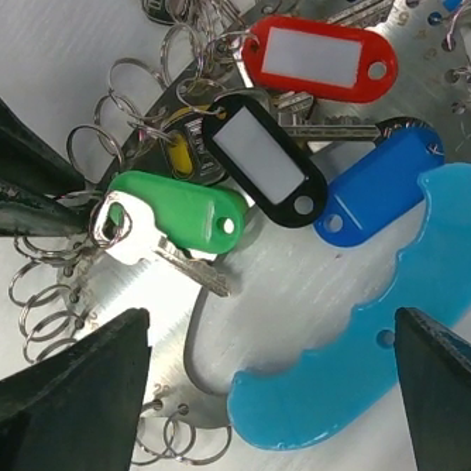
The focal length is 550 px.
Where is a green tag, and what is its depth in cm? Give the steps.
Location: (199, 217)
Opposite edges: (169, 238), (181, 182)
Span in the image = sqrt((181 - 169)^2 + (238 - 182)^2) = 57 px
Real span ≈ 1.9 cm
Distance = focal length * real span / span in the image = 550 * 1.9 / 57 = 18.3 cm
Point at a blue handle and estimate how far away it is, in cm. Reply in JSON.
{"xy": [296, 408], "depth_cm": 17.5}
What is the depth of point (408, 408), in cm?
13.5
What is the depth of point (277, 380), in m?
0.178
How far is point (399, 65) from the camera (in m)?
0.169
